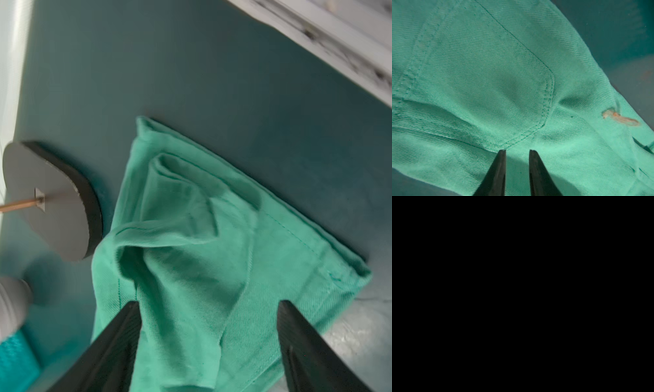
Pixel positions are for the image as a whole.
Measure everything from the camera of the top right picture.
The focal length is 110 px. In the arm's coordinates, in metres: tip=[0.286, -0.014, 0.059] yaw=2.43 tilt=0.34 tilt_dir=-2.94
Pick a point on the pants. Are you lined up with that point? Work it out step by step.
Pants: pixel (482, 85)
Where the gripper would land: (512, 134)
Offset right in the picture ≈ -0.031 m
Offset up in the picture ≈ 0.056 m
Picture right, in the arm's axes = (cos(yaw), sin(yaw)) = (cos(2.43), sin(2.43)) = (-0.757, 0.653)
Picture up, in the arm's axes = (-sin(yaw), cos(yaw)) = (-0.653, -0.757)
Move = offset right * picture right + offset up * picture up = -0.031 * (-0.757, 0.653) + 0.056 * (-0.653, -0.757) = (-0.013, -0.063) m
Target = tip + move = (0.286, -0.014) + (-0.013, -0.063) = (0.273, -0.077) m
Distance to move = sqrt((-0.013)^2 + (-0.063)^2) = 0.064 m
Lined up (within 0.02 m)? 0.064 >= 0.02, so no
